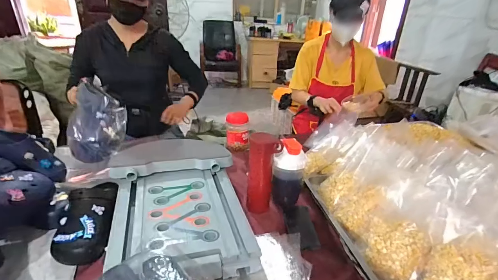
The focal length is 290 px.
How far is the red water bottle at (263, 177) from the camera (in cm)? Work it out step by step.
Endpoints: (265, 132), (262, 213)
Physical size ≈ 21.5 cm
Apparent size = √((265 − 262)² + (213 − 132)²) = 81 px
Depth = focal length × physical size / apparent size = 290 × 21.5 / 81 = 77.0 cm
